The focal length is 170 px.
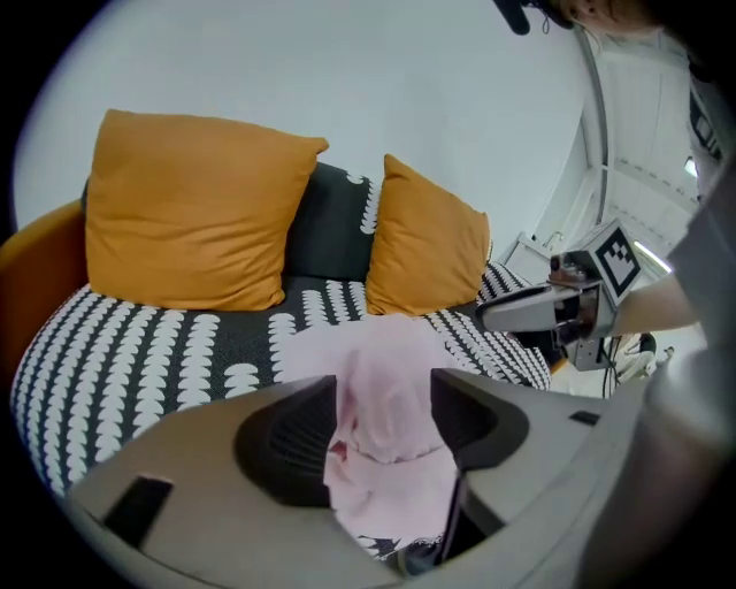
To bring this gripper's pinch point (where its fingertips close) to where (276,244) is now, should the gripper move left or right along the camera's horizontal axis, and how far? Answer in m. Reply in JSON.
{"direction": "left", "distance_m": 0.183}

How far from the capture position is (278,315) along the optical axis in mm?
311

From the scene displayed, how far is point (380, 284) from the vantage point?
15.46 inches

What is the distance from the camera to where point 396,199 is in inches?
13.32

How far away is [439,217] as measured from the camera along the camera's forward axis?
0.369 m

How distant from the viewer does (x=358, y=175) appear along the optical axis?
15.65 inches

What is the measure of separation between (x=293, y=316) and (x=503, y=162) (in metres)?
1.030

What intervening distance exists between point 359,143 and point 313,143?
226 mm

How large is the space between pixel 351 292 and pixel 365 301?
0.154 feet

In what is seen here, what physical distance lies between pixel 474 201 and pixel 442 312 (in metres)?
0.546

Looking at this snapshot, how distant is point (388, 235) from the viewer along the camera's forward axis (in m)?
0.362

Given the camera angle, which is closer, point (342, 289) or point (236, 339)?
point (236, 339)

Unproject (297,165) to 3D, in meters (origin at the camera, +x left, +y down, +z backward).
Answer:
(0.126, -0.217, -0.235)

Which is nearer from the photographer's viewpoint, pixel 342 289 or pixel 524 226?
pixel 342 289

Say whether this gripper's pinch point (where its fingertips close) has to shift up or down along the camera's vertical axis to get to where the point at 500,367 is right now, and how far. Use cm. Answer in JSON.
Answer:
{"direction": "down", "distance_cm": 14.4}

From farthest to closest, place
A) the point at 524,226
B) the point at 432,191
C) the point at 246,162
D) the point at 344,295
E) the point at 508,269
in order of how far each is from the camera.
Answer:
1. the point at 524,226
2. the point at 508,269
3. the point at 344,295
4. the point at 432,191
5. the point at 246,162

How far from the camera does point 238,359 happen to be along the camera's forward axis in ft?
0.698

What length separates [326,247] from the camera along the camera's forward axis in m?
0.429

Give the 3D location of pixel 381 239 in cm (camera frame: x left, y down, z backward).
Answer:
(-1.8, -12.4, -37.3)

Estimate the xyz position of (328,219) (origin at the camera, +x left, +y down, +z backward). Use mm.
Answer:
(110, -188, -399)

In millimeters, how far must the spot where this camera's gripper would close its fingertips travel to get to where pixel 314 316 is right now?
269

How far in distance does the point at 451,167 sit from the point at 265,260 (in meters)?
0.668

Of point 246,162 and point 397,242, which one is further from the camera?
point 397,242

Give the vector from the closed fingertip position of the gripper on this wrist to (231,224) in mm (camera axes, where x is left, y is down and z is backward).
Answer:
(226, -163, -104)

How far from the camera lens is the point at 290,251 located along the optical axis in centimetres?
39.6

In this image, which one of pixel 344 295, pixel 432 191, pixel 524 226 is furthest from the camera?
pixel 524 226

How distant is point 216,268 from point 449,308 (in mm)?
564
